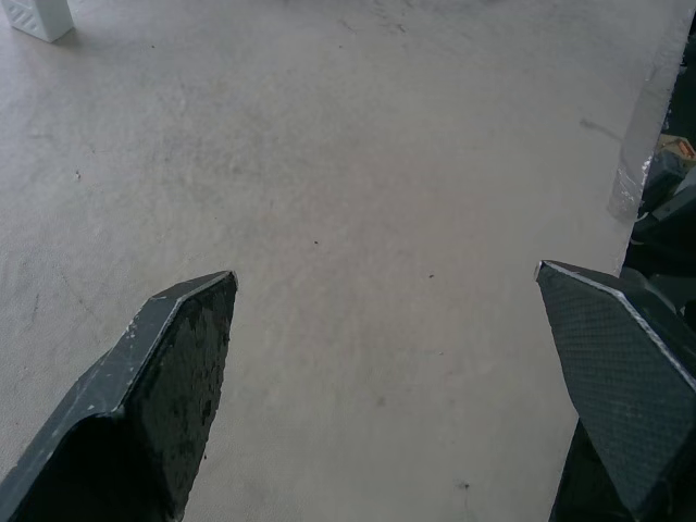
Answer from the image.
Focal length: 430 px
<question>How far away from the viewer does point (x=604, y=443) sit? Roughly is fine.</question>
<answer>Roughly 3 inches.</answer>
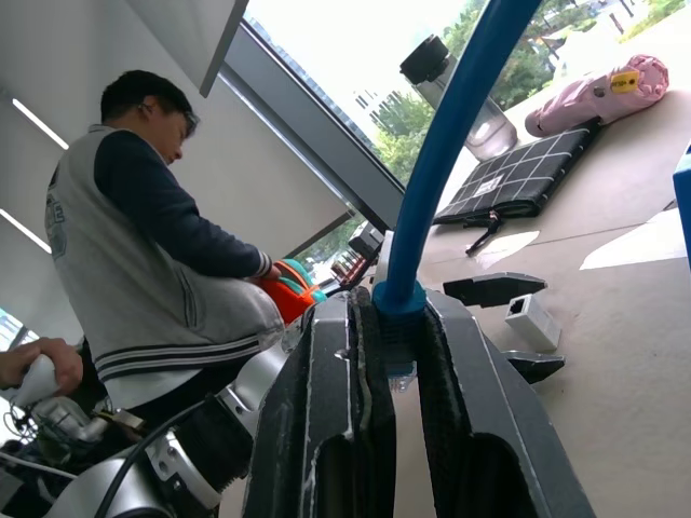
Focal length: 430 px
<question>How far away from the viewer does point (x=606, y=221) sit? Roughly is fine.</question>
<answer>Roughly 13 inches.</answer>
